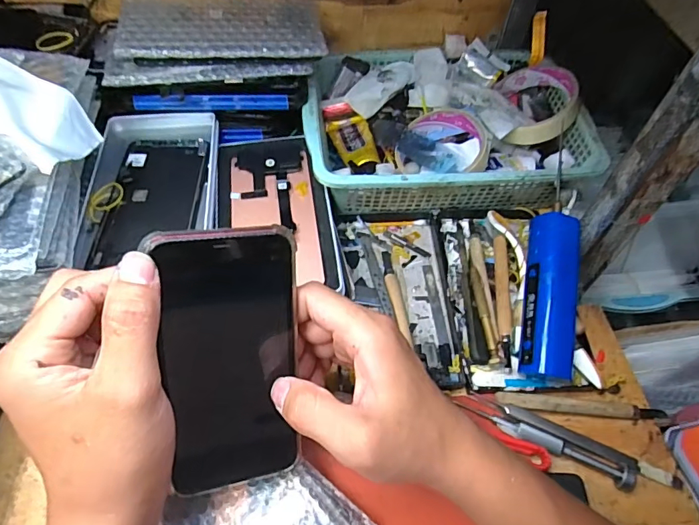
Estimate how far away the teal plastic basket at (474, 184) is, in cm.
46.7
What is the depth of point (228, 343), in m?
0.252
